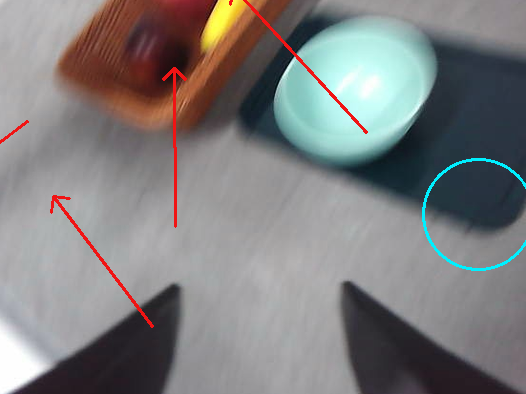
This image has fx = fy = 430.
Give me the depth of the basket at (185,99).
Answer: 396 mm
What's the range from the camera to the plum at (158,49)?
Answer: 445 mm
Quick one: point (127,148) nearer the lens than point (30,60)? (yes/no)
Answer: Yes
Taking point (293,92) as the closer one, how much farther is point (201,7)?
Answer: 97 mm
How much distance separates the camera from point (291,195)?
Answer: 389 mm
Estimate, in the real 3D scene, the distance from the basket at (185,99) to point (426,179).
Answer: 223 mm
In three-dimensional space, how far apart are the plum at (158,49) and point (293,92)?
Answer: 159 mm
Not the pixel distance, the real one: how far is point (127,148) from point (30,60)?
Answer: 262 mm
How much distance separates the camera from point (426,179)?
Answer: 356 mm
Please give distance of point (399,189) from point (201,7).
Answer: 302 mm
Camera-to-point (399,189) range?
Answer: 358 mm
